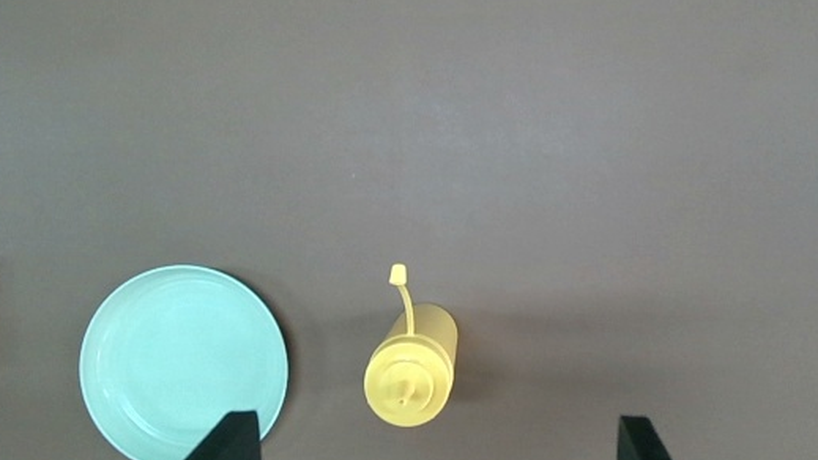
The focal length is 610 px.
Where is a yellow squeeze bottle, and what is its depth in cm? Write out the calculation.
Location: (410, 374)
Opposite edges: (383, 341), (455, 359)
Size in pixels = √((455 − 383)² + (359 − 341)²) = 74 px
Physical size ≈ 5.4 cm
Depth = focal length × physical size ÷ size in pixels = 610 × 5.4 ÷ 74 = 44.5 cm
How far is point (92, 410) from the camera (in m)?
0.57
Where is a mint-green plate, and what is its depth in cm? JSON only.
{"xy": [183, 367], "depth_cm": 59.0}
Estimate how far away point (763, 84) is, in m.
0.59
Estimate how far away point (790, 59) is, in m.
0.59
